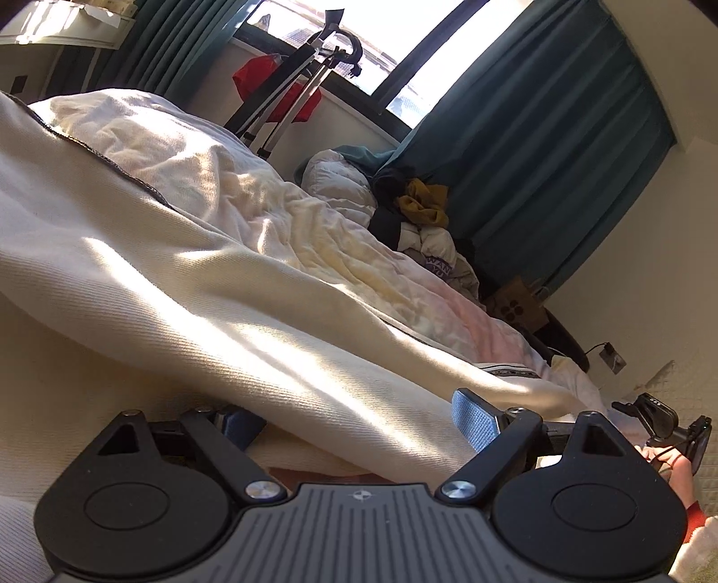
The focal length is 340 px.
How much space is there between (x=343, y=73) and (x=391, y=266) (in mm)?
1342

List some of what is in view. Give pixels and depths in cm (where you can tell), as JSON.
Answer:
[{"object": "cream garment", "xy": [251, 309]}, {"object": "striped cuff", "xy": [512, 371]}, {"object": "teal curtain", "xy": [538, 148], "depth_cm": 144.3}]

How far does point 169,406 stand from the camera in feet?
0.35

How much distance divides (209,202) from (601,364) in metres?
1.92

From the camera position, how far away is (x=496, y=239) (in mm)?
1736

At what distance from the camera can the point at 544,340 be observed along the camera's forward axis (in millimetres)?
1630

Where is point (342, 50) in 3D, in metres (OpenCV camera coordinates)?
(-0.075, -0.910, 0.902)

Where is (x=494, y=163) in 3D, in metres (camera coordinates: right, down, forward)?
(0.664, -0.745, 1.482)

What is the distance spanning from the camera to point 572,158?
1.49m

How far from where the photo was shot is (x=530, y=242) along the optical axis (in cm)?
177.9

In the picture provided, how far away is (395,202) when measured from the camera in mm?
1200

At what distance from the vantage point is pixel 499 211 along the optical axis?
1.64 m

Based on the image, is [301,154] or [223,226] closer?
[223,226]

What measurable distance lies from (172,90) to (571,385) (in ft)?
6.23

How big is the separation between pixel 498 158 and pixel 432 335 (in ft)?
4.67

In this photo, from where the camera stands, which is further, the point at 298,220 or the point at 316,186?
the point at 316,186

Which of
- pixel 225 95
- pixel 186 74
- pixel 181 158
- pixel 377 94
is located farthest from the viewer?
pixel 377 94

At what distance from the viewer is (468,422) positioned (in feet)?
0.39
